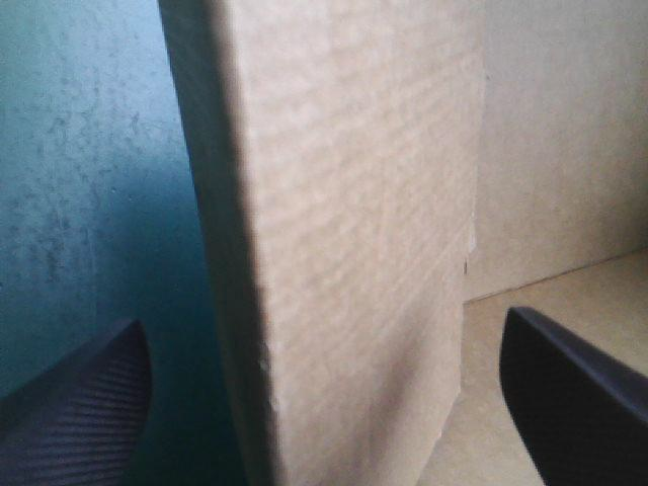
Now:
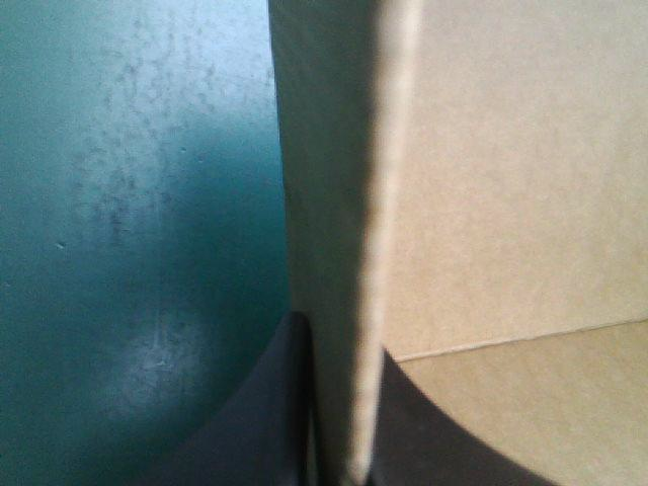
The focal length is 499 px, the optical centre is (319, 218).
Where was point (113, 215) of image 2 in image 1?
[49, 253]
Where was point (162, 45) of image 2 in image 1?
[88, 98]
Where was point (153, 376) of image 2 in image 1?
hidden
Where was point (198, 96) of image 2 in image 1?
[125, 141]
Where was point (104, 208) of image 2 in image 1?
[40, 247]
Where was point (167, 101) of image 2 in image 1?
[96, 147]
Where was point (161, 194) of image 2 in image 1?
[94, 232]
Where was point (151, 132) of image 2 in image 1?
[82, 175]
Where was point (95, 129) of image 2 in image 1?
[28, 176]
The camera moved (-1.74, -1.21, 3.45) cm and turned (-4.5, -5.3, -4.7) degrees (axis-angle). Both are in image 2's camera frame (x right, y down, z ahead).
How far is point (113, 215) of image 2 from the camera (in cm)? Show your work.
Match in image 1: (49, 253)
Lens distortion: small
Corrected for the turn = (49, 253) rotated by (4.5, 5.3, 4.7) degrees = (106, 194)
Disparity in y = 194 - 215 = -21 px
Pixels from centre = 194 - 218 = -24 px
Depth = (focal length * move down - pixels from centre * move ahead) / disparity = (499 * (-1.21) - (-24) * 3.45) / (-21) = (-603.79 - (-82.8)) / (-21) = -520.99 / (-21) = 24.8 cm
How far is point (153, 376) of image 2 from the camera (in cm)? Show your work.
Match in image 1: hidden, so can't triangulate
Estimated depth: about 25.8 cm
